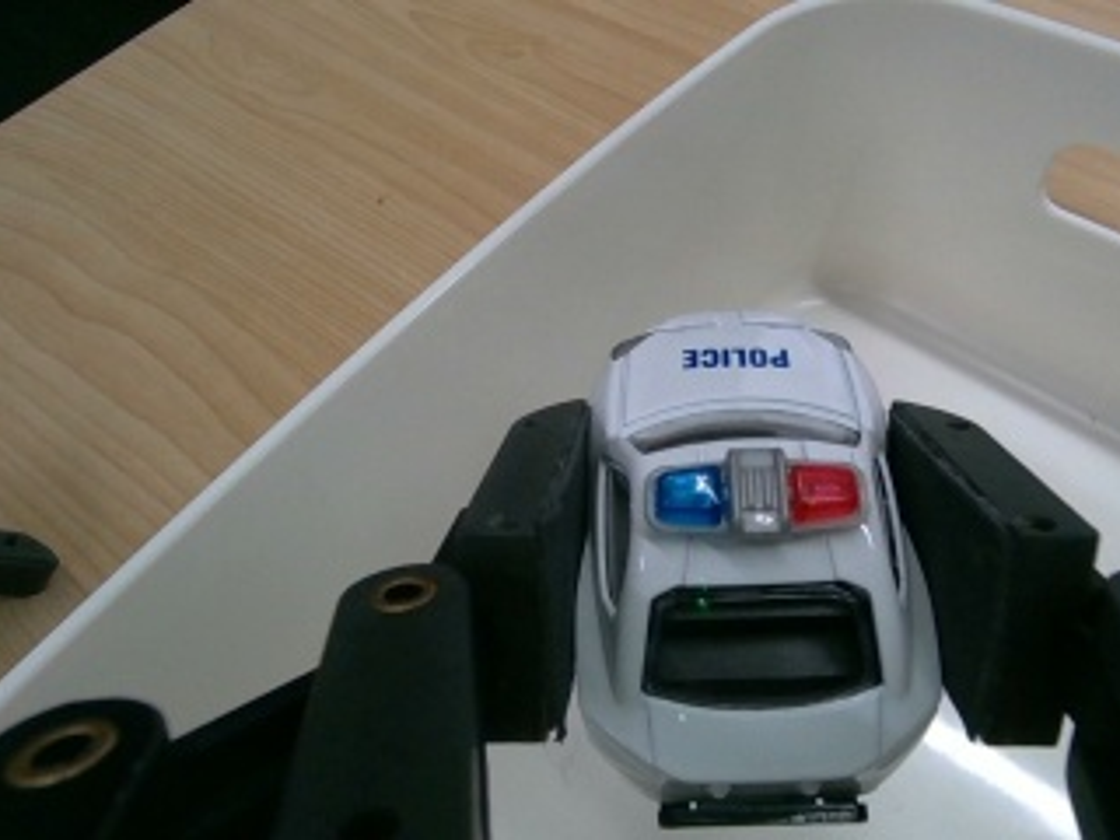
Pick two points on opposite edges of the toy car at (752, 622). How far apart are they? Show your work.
True size ≈ 5.6 cm
Endpoints: (752, 313), (752, 792)
Size in the image = 792 − 313 = 479 px
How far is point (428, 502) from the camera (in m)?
0.157
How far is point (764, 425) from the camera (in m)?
0.088
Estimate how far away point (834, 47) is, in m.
0.174
